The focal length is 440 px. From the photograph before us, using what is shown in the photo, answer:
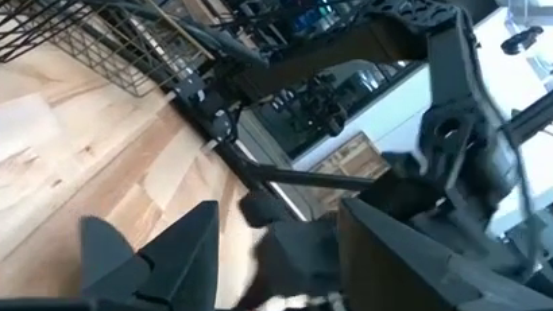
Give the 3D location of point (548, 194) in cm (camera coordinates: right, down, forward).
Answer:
(245.2, 35.2, 412.8)

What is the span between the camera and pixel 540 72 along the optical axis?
4.877m

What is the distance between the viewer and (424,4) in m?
0.493

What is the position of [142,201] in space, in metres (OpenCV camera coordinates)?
(-0.140, 0.048, 0.445)

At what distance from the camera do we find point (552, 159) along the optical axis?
408.6cm

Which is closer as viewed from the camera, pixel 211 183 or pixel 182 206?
pixel 182 206

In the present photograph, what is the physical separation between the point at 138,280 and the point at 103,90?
51.8cm

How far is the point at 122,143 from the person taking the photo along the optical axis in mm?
490

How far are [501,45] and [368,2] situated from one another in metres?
5.141

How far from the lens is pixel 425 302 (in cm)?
6.8

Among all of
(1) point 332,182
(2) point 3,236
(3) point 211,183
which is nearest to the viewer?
(2) point 3,236

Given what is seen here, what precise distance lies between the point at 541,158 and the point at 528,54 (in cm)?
139.5

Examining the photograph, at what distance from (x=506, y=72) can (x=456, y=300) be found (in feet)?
18.337

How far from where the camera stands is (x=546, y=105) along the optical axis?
29.68 inches

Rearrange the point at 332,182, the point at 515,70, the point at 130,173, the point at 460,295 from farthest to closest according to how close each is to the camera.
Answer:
the point at 515,70, the point at 332,182, the point at 130,173, the point at 460,295

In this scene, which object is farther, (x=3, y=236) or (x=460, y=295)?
(x=3, y=236)

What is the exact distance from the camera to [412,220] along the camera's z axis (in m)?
0.328

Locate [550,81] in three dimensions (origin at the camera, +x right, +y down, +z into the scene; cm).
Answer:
(290.2, -79.1, 480.5)

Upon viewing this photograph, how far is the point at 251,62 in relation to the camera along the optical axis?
0.680m

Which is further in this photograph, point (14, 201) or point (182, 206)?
point (182, 206)

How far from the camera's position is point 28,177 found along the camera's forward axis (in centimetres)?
32.5

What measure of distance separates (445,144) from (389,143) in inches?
211.26

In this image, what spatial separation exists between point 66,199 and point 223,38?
359 mm
